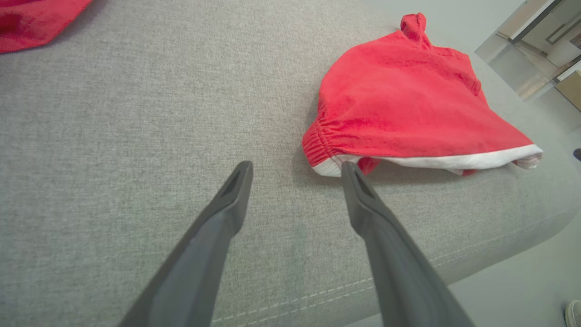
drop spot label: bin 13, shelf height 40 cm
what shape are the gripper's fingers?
they're long and narrow, tapering toward the tips.
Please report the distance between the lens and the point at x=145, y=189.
0.121 meters
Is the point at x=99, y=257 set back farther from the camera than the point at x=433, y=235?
no
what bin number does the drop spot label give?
bin 13
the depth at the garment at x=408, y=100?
0.177 meters
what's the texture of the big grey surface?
a fine woven fabric texture
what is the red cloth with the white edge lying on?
it's lying on a grey fabric surface, like a cushion.
